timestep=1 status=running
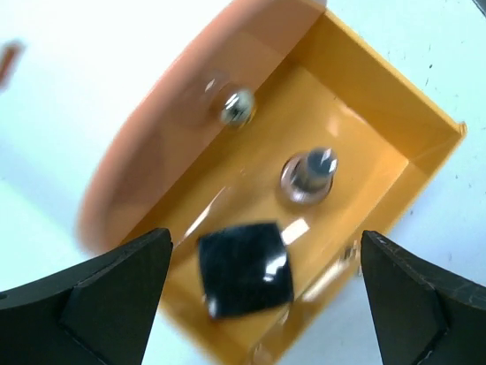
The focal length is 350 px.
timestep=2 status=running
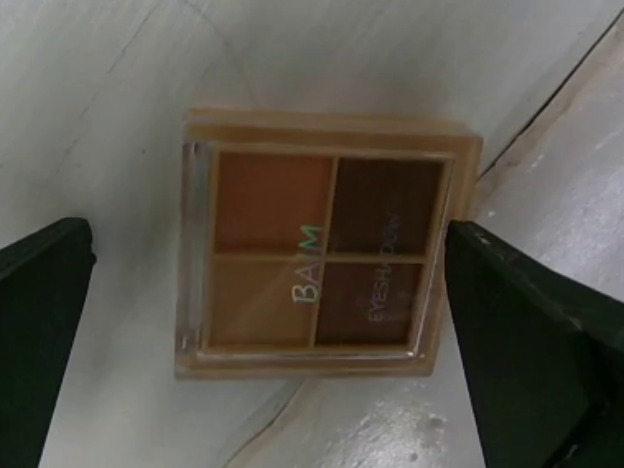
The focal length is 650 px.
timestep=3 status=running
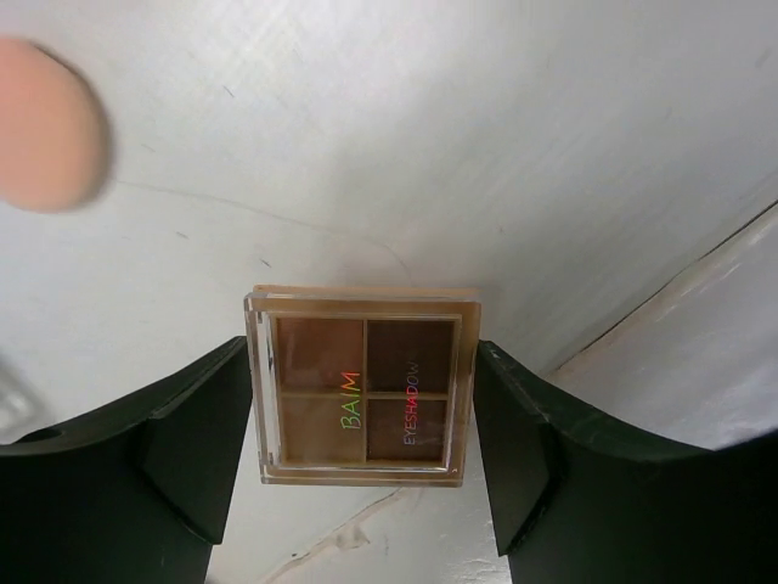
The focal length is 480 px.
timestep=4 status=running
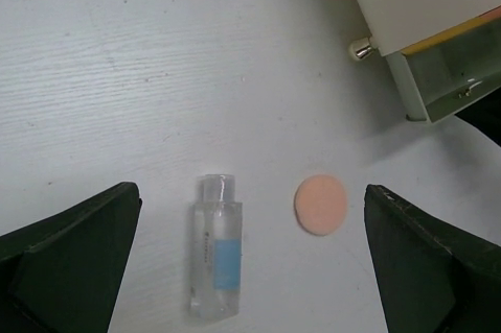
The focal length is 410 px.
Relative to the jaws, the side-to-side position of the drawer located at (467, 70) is 25.2 cm to the right.
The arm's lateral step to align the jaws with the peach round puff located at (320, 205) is 6.1 cm to the right.
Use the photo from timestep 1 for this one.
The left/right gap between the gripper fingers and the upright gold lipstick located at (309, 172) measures 2.4 cm to the right.
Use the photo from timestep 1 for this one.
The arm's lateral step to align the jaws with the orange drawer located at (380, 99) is 8.4 cm to the right.
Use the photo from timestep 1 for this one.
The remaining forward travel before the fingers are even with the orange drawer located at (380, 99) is 14.4 cm.
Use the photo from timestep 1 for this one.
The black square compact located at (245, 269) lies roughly 11.2 cm from the fingertips.
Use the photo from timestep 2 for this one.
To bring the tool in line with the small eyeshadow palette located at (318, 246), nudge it right.
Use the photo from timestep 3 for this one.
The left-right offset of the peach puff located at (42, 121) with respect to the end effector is 11.6 cm to the left.
